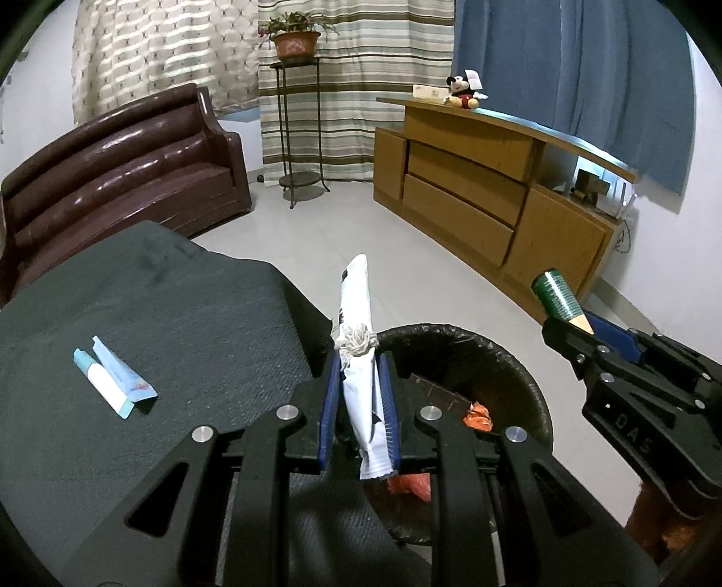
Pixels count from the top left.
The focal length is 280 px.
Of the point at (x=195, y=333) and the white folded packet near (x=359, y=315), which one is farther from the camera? The point at (x=195, y=333) is the farther one.
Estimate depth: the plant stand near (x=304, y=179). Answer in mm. I'd say 1641mm.
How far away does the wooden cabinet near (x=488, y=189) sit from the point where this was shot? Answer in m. Estimated at 0.90m.
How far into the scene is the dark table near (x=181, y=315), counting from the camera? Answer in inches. Close to 7in.
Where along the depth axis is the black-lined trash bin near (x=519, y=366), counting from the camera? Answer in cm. Close to 27cm.
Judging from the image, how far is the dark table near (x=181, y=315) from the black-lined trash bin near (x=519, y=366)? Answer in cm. It's about 33cm.
